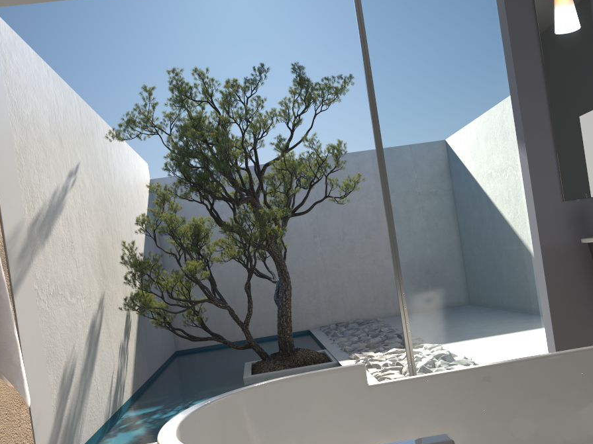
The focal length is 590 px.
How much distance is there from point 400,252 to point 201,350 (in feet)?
20.4

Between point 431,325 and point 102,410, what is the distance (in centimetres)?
288

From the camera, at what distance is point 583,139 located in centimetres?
364

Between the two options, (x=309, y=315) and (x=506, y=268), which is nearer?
(x=506, y=268)

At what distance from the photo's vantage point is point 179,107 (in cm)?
596

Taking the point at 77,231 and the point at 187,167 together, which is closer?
the point at 77,231

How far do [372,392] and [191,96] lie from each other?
4627 millimetres

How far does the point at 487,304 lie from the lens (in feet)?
12.0

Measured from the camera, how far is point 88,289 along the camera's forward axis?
16.4 feet

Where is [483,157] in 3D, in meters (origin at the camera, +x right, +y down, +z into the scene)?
(1.18, -0.41, 3.72)

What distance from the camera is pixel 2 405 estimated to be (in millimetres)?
3061

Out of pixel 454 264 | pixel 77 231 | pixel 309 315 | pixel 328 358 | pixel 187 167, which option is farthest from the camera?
pixel 309 315

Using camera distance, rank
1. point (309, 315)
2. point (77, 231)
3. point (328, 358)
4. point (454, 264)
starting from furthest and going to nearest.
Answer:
point (309, 315), point (328, 358), point (77, 231), point (454, 264)

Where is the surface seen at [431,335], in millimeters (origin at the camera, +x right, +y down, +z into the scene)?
(840, 707, 3603)

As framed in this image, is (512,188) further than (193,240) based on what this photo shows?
No

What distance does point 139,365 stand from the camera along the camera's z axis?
645cm

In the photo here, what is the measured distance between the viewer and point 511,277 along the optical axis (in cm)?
367

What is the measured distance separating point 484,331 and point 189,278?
3640 millimetres

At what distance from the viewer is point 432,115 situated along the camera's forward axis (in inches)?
146

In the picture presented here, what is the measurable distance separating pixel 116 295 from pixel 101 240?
0.63m

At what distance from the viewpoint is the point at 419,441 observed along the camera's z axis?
105 cm

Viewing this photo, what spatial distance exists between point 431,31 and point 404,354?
3.24 metres

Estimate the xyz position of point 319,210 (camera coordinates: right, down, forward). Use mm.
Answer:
(366, -189, 9546)
